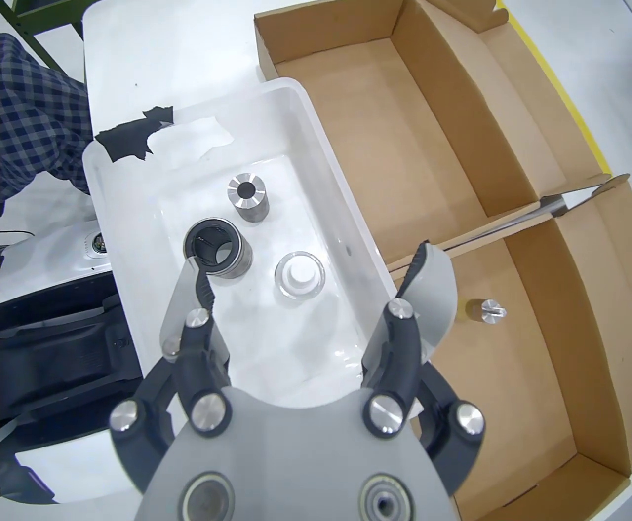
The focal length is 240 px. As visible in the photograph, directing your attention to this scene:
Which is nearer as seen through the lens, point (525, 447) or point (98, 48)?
point (525, 447)

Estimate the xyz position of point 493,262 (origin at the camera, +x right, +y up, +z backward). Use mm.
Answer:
(236, -16, -285)

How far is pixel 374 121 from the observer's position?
1.015ft

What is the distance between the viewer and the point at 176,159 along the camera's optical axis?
23.8cm

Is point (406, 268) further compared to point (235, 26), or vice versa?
point (235, 26)

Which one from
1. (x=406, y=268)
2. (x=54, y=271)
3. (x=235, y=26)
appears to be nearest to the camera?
(x=406, y=268)

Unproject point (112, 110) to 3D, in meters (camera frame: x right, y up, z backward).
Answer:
(-0.254, 0.184, -0.296)

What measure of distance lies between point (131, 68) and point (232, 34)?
0.150m

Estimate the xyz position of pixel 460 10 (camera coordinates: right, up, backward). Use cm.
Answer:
(23.2, 35.7, -31.3)

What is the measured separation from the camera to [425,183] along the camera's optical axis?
11.73 inches

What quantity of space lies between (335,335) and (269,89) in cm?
25.5

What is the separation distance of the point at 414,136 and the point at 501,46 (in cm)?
27.4

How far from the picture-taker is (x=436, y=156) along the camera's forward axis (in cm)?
30.5

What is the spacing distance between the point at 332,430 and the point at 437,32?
405 millimetres

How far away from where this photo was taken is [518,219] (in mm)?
228

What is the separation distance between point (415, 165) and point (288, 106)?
179mm

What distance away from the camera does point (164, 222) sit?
275mm

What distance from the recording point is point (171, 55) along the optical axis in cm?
31.4

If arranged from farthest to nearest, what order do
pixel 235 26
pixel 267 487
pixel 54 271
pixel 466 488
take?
pixel 54 271 > pixel 235 26 > pixel 466 488 > pixel 267 487

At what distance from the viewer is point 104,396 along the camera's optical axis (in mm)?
539

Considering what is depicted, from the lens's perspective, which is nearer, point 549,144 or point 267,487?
point 267,487

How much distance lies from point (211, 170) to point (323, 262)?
0.171 metres

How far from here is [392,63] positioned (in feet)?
1.070
